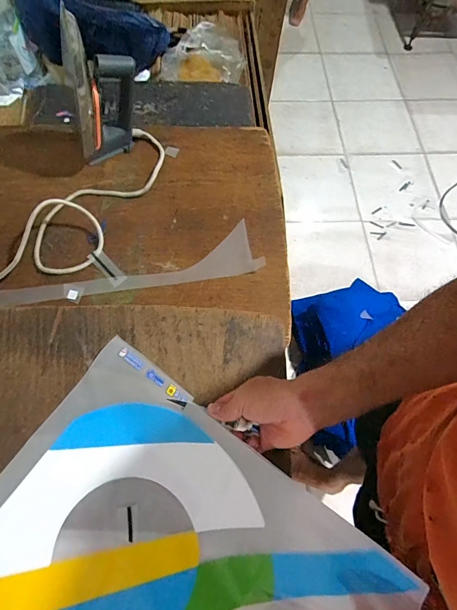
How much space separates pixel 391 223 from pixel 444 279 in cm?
33.8

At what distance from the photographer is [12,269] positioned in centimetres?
57.0

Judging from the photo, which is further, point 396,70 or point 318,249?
point 396,70

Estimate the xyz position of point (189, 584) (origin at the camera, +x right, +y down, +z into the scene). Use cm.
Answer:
(-4.5, 32.2, 41.1)

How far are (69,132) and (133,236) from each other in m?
0.258

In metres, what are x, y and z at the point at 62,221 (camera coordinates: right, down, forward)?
(-0.281, -0.142, 0.605)

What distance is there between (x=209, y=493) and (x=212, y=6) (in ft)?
3.589

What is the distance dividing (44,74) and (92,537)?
83.5 centimetres

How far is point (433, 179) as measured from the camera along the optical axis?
172.8 cm

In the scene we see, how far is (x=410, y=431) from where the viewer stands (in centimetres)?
46.6

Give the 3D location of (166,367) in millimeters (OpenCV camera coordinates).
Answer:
(-89, 89, 513)

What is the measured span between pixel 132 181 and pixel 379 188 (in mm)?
1421

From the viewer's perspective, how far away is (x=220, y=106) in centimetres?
72.8

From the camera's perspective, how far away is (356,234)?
1610 mm

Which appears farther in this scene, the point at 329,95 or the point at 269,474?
the point at 329,95

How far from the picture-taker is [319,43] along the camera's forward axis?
2.174 m

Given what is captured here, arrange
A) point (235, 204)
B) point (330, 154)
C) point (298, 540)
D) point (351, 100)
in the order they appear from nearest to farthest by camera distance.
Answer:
point (298, 540) < point (235, 204) < point (330, 154) < point (351, 100)

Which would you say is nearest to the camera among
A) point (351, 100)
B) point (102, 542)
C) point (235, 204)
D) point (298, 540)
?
point (298, 540)

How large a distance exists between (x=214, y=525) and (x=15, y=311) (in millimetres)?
415

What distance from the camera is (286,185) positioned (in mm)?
1717

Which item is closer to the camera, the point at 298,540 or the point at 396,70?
the point at 298,540

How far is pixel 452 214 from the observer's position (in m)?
1.642

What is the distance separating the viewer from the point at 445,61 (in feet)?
6.540
